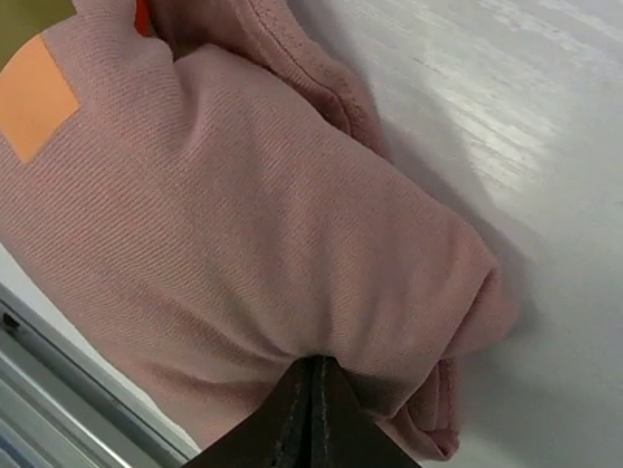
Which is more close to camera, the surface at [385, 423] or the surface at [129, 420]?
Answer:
The surface at [385, 423]
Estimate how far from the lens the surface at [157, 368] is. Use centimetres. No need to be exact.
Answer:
14 centimetres
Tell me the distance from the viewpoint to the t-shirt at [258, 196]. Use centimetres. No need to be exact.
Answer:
12 centimetres
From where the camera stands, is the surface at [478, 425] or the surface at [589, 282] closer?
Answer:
The surface at [589, 282]
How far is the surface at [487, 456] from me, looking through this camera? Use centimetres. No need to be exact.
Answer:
15 centimetres
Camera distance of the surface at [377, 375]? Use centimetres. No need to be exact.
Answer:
13 centimetres
